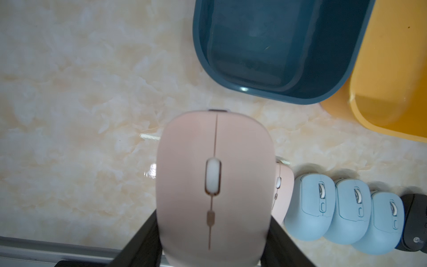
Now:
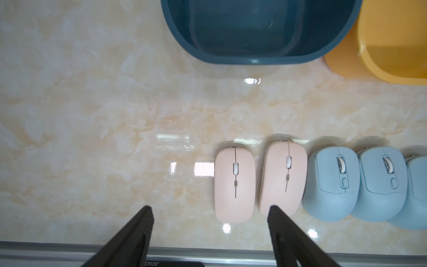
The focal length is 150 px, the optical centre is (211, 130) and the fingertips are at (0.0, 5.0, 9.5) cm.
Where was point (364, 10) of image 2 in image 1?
[355, 72]
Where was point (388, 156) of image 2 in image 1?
[358, 188]
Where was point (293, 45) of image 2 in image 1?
[292, 85]
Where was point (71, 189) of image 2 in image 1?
[54, 181]
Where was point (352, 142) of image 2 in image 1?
[331, 171]
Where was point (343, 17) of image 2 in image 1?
[339, 74]
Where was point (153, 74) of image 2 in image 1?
[166, 80]
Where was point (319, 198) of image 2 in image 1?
[300, 218]
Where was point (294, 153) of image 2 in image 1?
[284, 175]
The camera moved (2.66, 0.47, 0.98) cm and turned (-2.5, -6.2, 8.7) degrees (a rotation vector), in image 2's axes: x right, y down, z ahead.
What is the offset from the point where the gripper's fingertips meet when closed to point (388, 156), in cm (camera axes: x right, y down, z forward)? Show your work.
In image 1: (358, 188)
Lens distortion: small
Without the rotation = (358, 188) rotated by (2.5, 6.2, -8.7) degrees = (399, 161)
Disparity in x = 399 − 388 = 11 px
Pixels from centre = 399 − 211 = 188 px
Depth = (focal length × move right − pixels from centre × move ahead) / disparity = (150 × 2.66 − 188 × 0.98) / 11 = (399 − 184.24) / 11 = 214.76 / 11 = 19.5 cm
Right of the camera ≈ 23.1 cm
Down from the camera ≈ 3.2 cm
Offset = (right, down, depth) − fingertips = (23.1, 3.2, 19.5) − (0.0, 5.0, 9.5) = (23.1, -1.8, 10.0) cm
Is that point where the fingertips would close? no
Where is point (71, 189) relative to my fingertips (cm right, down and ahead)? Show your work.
In image 1: (54, 181)
Lens distortion: small
Without the rotation = (54, 181) rotated by (2.5, 6.2, -8.7) degrees = (94, 189)
Disparity in x = 94 − 71 = 23 px
Pixels from centre = 94 − 211 = -117 px
Depth = (focal length × move right − pixels from centre × move ahead) / disparity = (150 × 2.66 − (-117) × 0.98) / 23 = (399 − (-114.66)) / 23 = 513.66 / 23 = 22.3 cm
Right of the camera ≈ -20.9 cm
Down from the camera ≈ 8.2 cm
Offset = (right, down, depth) − fingertips = (-20.9, 8.2, 22.3) − (0.0, 5.0, 9.5) = (-20.9, 3.2, 12.8) cm
Is that point where the fingertips would close? no
